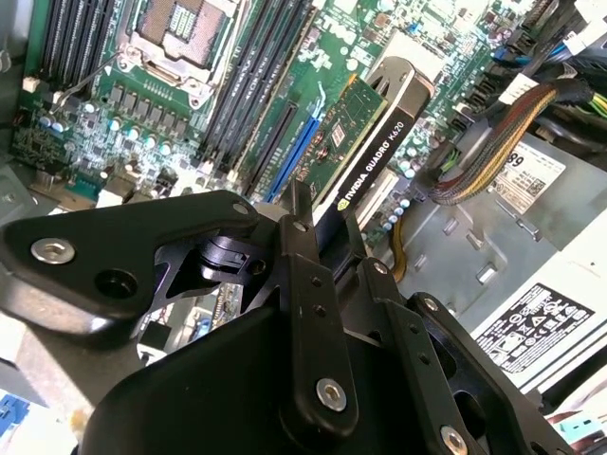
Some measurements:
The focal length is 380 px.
### Depth of pixel x=393, y=332 from the viewer? Use m. Return JSON.
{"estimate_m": 0.089}

### Is pixel x=116, y=65 farther from the camera than pixel x=278, y=309, or is it the other way around? Return JSON.
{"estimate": "pixel x=116, y=65"}

### What's the range from the camera to pixel x=228, y=227? Use m. Return JSON.
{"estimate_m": 0.102}

